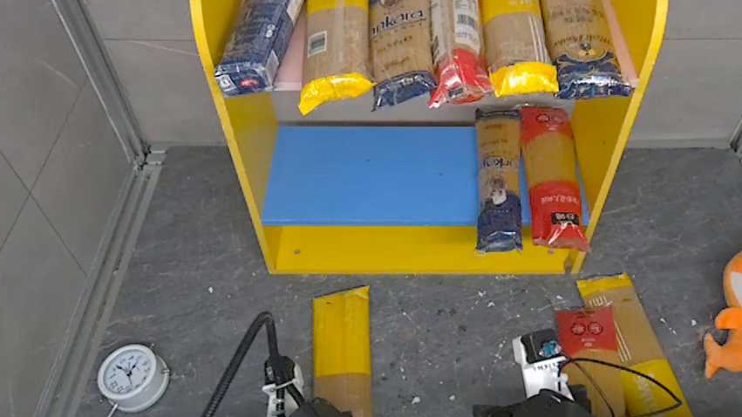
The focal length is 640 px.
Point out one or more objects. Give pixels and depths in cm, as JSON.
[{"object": "blue gold spaghetti bag", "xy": [500, 229], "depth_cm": 88.1}, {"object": "dark blue spaghetti box", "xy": [268, 2], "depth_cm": 75.4}, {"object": "blue bottom spaghetti bag", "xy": [587, 53], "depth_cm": 71.1}]
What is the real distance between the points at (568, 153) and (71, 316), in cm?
85.7
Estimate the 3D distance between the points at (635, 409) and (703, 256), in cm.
33.0
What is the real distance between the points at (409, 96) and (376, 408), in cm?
45.8
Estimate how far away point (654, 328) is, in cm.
97.5
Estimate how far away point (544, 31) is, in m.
0.768
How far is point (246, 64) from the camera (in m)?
0.687
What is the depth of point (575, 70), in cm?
70.2
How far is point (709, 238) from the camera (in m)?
1.103
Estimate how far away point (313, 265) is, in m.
1.036
